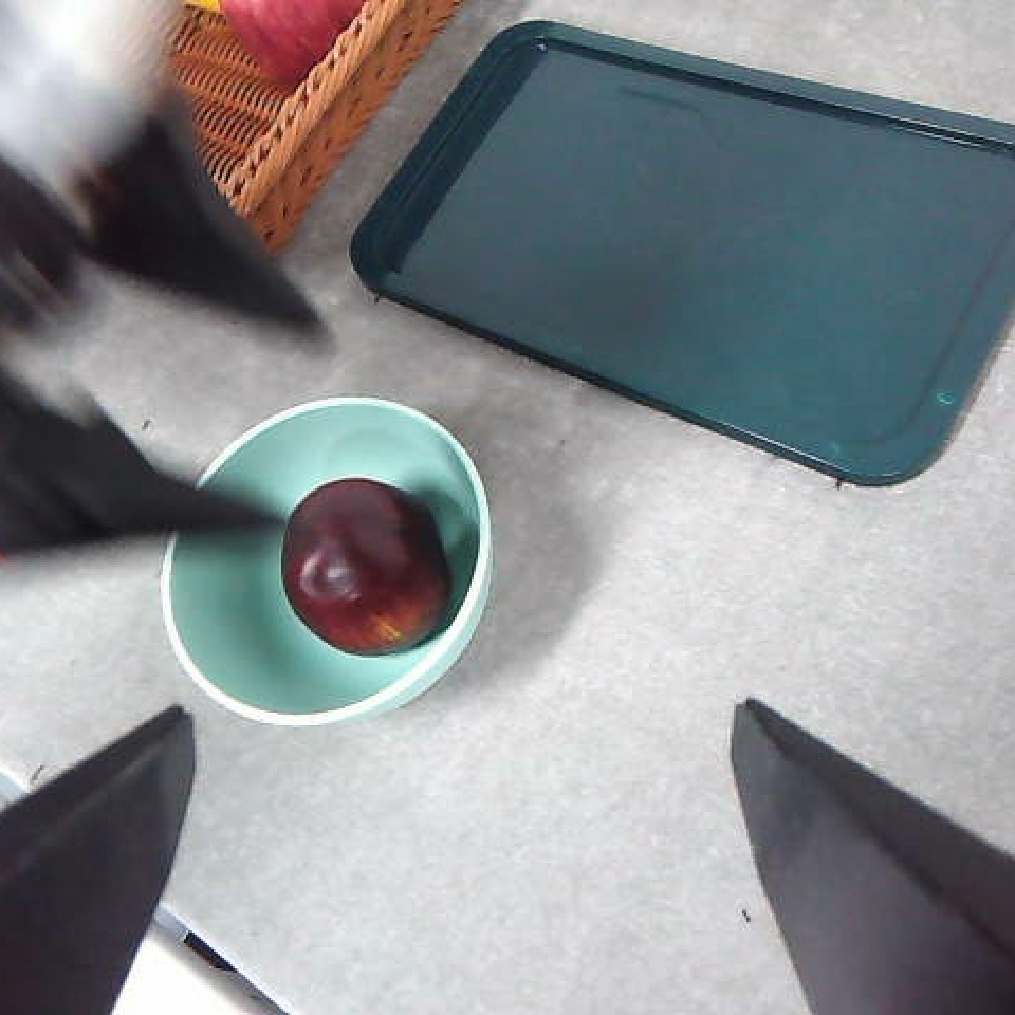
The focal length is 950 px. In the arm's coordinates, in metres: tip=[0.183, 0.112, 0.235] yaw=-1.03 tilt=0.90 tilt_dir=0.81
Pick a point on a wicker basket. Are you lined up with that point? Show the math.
Wicker basket: pixel (288, 108)
Where the gripper would land if lowered vertically: (669, 904)
Gap right in the image ≈ -0.123 m
Gap up in the image ≈ 0.310 m
Image right, in the arm's axes = (cos(yaw), sin(yaw)) = (cos(-1.03), sin(-1.03)) = (0.515, -0.857)
Image up, in the arm's axes = (-sin(yaw), cos(yaw)) = (0.857, 0.515)
Move = gap right × image right + gap up × image up = -0.123 × (0.515, -0.857) + 0.310 × (0.857, 0.515) = (0.202, 0.265) m
New position = tip + move = (0.183, 0.112) + (0.202, 0.265) = (0.385, 0.377) m
Distance to move = √(0.202² + 0.265²) = 0.333 m
Lined up (within 0.02 m)? 0.333 ≥ 0.02, so no
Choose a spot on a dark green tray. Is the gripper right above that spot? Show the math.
Dark green tray: pixel (722, 235)
Where the gripper would land if lowered vertically: (669, 904)
Gap right in the image ≈ 0.047 m
Gap up in the image ≈ 0.253 m
Image right, in the arm's axes = (cos(yaw), sin(yaw)) = (cos(-1.03), sin(-1.03)) = (0.515, -0.857)
Image up, in the arm's axes = (-sin(yaw), cos(yaw)) = (0.857, 0.515)
Move = gap right × image right + gap up × image up = 0.047 × (0.515, -0.857) + 0.253 × (0.857, 0.515) = (0.241, 0.090) m
New position = tip + move = (0.183, 0.112) + (0.241, 0.090) = (0.424, 0.202) m
Distance to move = √(0.241² + 0.090²) = 0.257 m
Lined up (within 0.02 m)? 0.257 ≥ 0.02, so no
